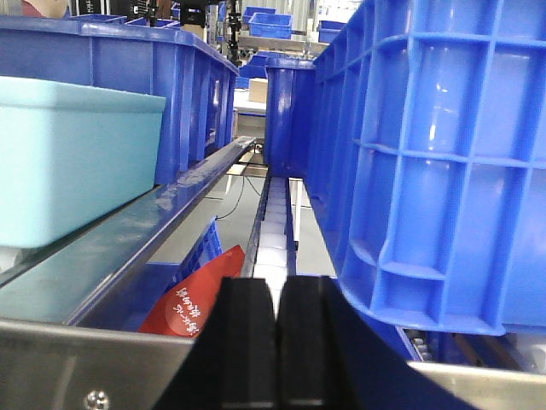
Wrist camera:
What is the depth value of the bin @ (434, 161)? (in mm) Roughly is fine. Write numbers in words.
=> One hundred eighty-seven millimetres.
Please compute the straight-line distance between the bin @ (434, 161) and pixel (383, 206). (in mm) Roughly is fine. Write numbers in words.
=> Thirty-one millimetres.
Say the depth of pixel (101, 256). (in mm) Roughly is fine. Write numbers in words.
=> Two hundred fifty-seven millimetres.
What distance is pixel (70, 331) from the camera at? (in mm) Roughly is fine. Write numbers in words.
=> One hundred seventy-one millimetres.
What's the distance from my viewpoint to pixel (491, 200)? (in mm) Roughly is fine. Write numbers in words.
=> One hundred eighty-nine millimetres.
